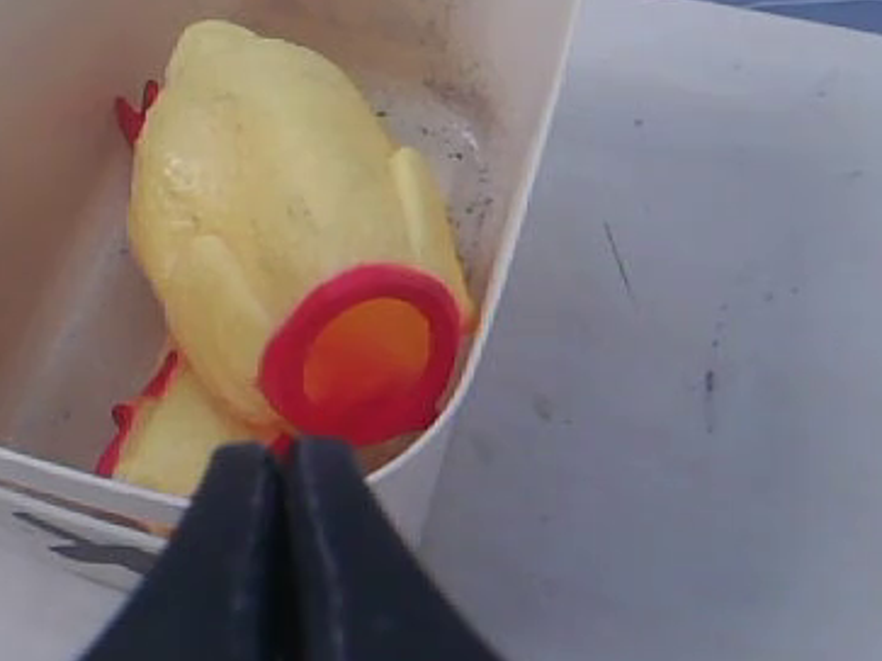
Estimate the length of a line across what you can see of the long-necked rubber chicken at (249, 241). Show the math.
Real size ≈ 8.4 cm
Opposite edges: (145, 267), (440, 196)
Size in pixels = √((440 - 145)² + (267 - 196)²) = 303 px
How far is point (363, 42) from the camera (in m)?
0.476
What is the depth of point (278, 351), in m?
0.273
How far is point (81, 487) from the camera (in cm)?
27.0
